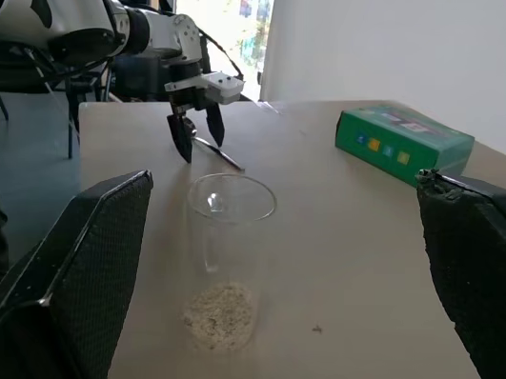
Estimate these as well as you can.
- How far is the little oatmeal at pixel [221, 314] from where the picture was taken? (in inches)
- approximately 12.5in
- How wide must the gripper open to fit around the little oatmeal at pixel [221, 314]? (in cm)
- approximately 6.2cm
